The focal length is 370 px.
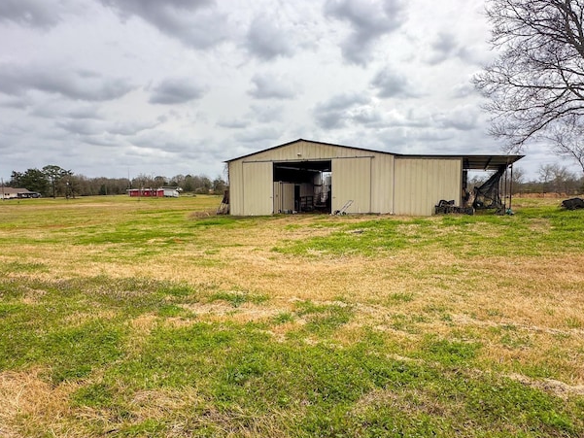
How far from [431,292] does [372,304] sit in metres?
1.20

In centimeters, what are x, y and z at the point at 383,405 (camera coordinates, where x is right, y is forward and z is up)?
(67, 267, -136)

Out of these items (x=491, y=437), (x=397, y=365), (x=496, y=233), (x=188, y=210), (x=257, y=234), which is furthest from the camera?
(x=188, y=210)

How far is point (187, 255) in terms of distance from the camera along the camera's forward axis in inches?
376

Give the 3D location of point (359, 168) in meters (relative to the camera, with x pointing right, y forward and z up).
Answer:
(3.56, 19.28, 2.68)

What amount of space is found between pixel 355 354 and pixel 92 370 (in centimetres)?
238

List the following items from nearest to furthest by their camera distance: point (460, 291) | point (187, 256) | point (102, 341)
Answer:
point (102, 341)
point (460, 291)
point (187, 256)

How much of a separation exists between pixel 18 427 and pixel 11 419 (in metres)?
0.15

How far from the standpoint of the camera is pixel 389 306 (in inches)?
195

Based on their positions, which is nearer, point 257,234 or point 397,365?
point 397,365

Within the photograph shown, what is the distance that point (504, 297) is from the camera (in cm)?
530

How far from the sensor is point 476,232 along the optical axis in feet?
39.0

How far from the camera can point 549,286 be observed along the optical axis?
19.1ft

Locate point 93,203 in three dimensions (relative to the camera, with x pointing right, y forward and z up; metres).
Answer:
(-29.06, 54.02, 2.30)

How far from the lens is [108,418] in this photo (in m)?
2.64

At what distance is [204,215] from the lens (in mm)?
22629

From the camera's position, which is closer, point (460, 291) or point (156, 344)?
point (156, 344)

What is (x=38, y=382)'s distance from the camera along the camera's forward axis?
3.13 meters

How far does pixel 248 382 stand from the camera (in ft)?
9.96

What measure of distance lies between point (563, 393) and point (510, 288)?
3.29 m

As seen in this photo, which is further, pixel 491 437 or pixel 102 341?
pixel 102 341

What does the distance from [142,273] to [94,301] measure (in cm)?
191

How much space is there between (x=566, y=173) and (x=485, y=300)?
4571cm
